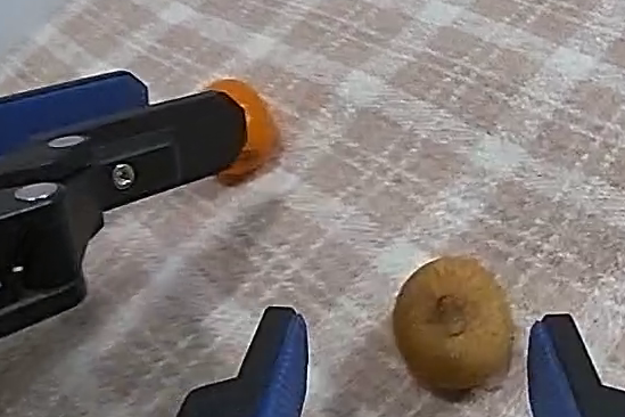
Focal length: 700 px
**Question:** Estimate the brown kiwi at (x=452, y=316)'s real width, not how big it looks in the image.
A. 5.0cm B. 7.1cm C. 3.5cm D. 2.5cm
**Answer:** D.

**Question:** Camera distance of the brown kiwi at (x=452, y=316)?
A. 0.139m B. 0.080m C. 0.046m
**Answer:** A.

